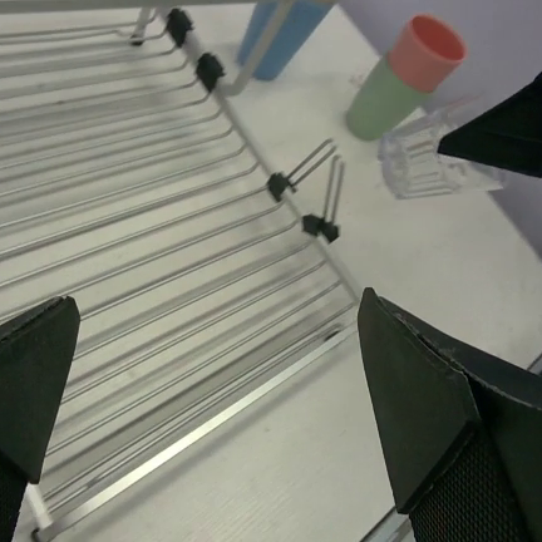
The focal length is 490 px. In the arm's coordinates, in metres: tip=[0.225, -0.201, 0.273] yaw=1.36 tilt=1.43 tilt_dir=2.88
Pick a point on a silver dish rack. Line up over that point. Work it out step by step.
Silver dish rack: at (63, 149)
Going straight down, the gripper lands at: (91, 465)
Gap right in the image: about -0.072 m
Gap up in the image: about 0.281 m
Image right, in the arm's axes = (cos(yaw), sin(yaw)) = (cos(1.36), sin(1.36)) = (0.209, 0.978)
Image up, in the arm's axes = (-sin(yaw), cos(yaw)) = (-0.978, 0.209)
Move = gap right * image right + gap up * image up = -0.072 * (0.209, 0.978) + 0.281 * (-0.978, 0.209) = (-0.290, -0.012) m
Goal = tip + move = (0.225, -0.201) + (-0.290, -0.012) = (-0.065, -0.213) m
Distance to move = sqrt((-0.290)^2 + (-0.012)^2) = 0.290 m
Lined up before moving (within 0.02 m)? 0.290 >= 0.02, so no
